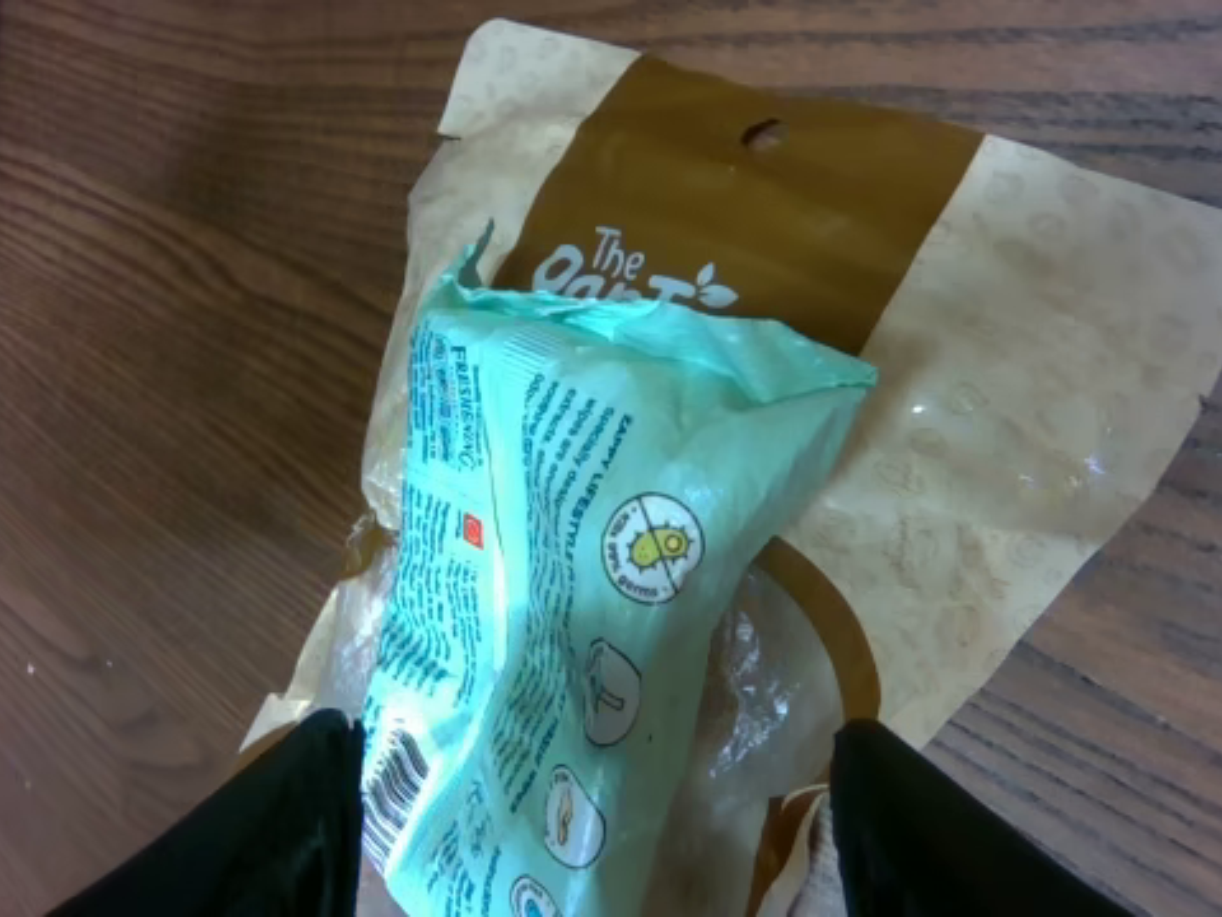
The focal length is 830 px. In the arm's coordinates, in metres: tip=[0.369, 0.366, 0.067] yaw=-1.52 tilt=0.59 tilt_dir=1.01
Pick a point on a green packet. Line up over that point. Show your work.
Green packet: at (630, 424)
Spot straight below the gripper: (658, 724)
Offset right in the image ≈ -0.004 m
Offset up in the image ≈ 0.038 m
Image right, in the arm's axes = (cos(yaw), sin(yaw)) = (cos(-1.52), sin(-1.52)) = (0.051, -0.999)
Image up, in the arm's axes = (-sin(yaw), cos(yaw)) = (0.999, 0.051)
Move = offset right × image right + offset up × image up = -0.004 × (0.051, -0.999) + 0.038 × (0.999, 0.051) = (0.038, 0.006) m
Target = tip + move = (0.369, 0.366) + (0.038, 0.006) = (0.407, 0.372) m
Distance to move = √(0.038² + 0.006²) = 0.038 m
Lined up before moving (within 0.02 m)? 0.038 ≥ 0.02, so no
